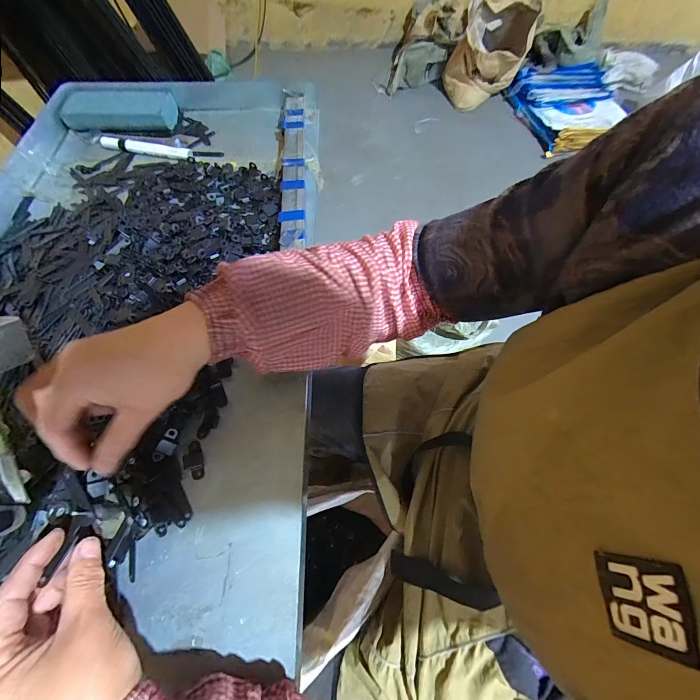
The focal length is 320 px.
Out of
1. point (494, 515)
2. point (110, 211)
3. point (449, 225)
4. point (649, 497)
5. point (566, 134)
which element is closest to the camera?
point (649, 497)

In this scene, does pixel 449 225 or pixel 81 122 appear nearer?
pixel 449 225

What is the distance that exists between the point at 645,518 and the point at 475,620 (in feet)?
1.027

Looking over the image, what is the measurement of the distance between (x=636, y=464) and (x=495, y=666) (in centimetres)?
36.7

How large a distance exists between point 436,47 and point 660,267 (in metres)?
2.293

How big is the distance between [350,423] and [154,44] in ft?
5.511

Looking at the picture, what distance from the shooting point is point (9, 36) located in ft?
3.386

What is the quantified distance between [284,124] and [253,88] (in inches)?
4.03

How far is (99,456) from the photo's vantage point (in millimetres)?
233

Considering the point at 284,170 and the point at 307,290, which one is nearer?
the point at 307,290

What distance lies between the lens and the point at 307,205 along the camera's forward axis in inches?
16.81

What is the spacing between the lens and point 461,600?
14.17 inches

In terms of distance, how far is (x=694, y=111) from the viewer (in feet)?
0.491

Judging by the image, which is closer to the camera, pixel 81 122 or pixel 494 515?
pixel 494 515

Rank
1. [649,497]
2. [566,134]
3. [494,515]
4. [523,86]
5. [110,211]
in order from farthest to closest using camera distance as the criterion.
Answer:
1. [523,86]
2. [566,134]
3. [110,211]
4. [494,515]
5. [649,497]

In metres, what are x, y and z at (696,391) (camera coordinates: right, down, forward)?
(0.153, 0.018, 0.143)

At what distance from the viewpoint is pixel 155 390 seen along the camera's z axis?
0.228m

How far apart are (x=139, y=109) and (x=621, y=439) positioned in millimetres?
693

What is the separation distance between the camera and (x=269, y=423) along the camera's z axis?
320mm

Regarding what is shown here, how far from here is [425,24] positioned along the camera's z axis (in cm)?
166.9

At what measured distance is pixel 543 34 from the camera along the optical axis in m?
1.844

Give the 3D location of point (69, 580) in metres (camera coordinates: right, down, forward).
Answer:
(-0.184, 0.151, 0.210)

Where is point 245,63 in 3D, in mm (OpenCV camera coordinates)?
(-624, -1708, 1916)
